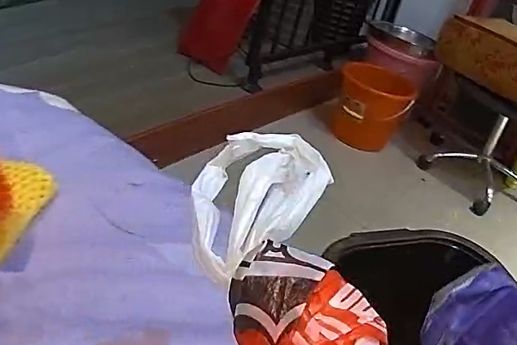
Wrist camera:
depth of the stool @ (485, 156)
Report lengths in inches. It's roughly 72.2 in from the lens.
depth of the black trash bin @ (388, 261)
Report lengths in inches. It's roughly 18.4 in from the lens.
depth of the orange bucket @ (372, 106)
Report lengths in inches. It's roughly 68.0 in from the lens.
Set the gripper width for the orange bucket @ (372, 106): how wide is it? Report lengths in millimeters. Roughly 242 mm.
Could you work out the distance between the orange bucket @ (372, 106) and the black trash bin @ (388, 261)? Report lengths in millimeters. 1357 mm
